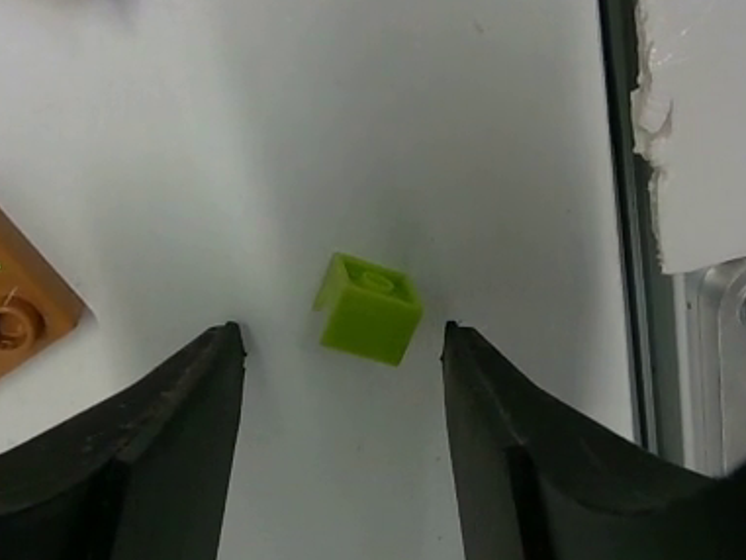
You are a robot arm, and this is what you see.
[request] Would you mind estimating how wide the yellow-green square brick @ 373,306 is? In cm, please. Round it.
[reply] approximately 2cm
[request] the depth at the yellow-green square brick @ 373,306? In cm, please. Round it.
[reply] approximately 14cm
